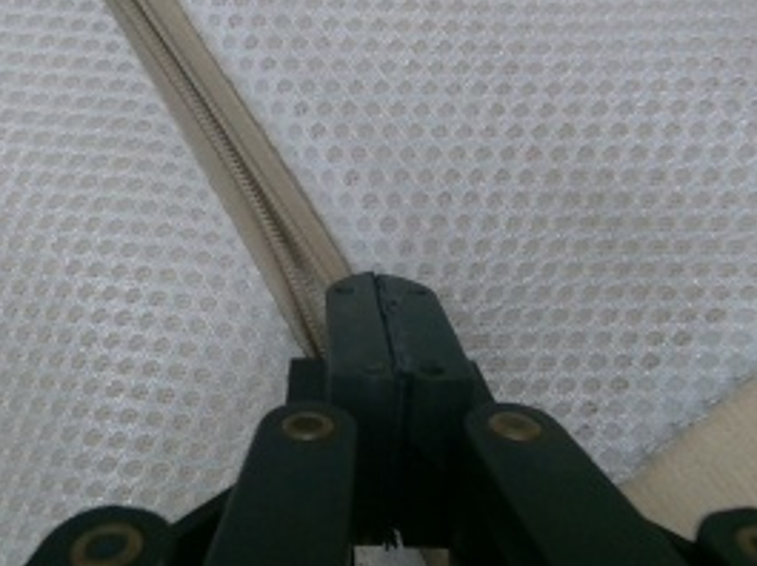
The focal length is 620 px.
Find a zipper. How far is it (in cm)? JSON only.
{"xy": [204, 107], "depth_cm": 12.1}
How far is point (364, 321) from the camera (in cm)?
8.2
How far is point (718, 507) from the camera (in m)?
0.104
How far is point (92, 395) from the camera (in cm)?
11.3
